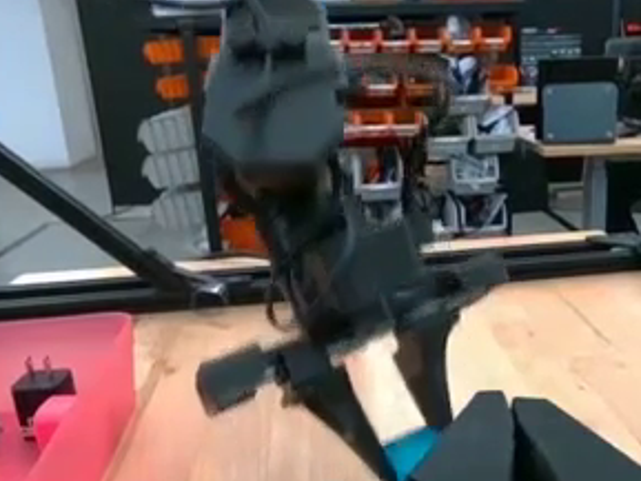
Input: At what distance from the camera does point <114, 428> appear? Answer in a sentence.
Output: The photo places point <114, 428> at a depth of 0.5 m.
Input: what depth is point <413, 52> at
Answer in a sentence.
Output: Point <413, 52> is at a depth of 2.3 m.
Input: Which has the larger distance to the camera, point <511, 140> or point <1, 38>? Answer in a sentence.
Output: Measured from the camera, the farther of point <511, 140> and point <1, 38> is point <1, 38>.
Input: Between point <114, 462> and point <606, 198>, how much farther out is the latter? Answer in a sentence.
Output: Compared with point <114, 462>, point <606, 198> is farther from the lens by 2.0 m.
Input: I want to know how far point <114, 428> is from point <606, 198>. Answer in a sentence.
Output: A string stretched from point <114, 428> to point <606, 198> would measure 2.3 m.
